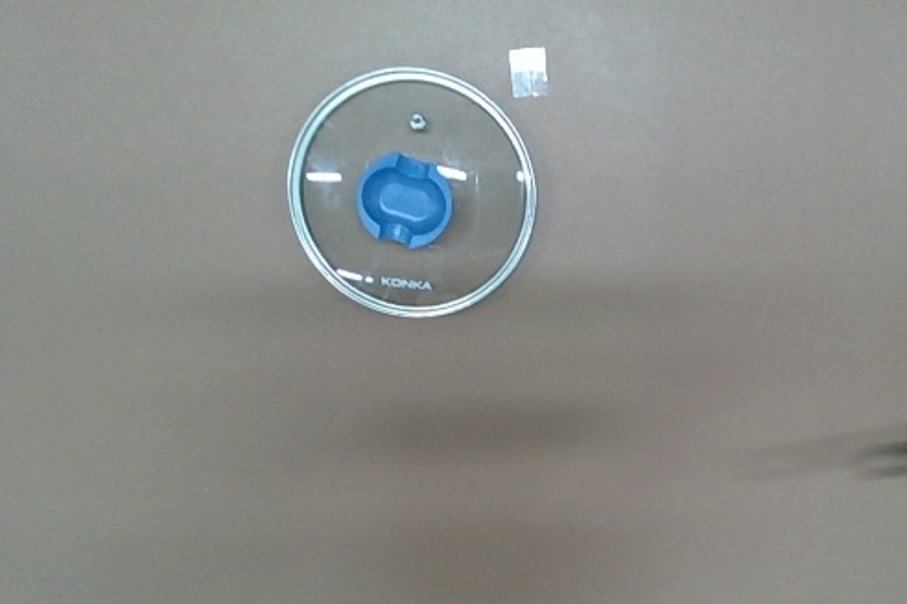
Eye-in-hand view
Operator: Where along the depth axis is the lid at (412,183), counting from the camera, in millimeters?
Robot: The camera is 465 millimeters from the lid at (412,183).
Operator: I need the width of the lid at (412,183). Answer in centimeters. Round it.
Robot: Maybe 17 centimeters.
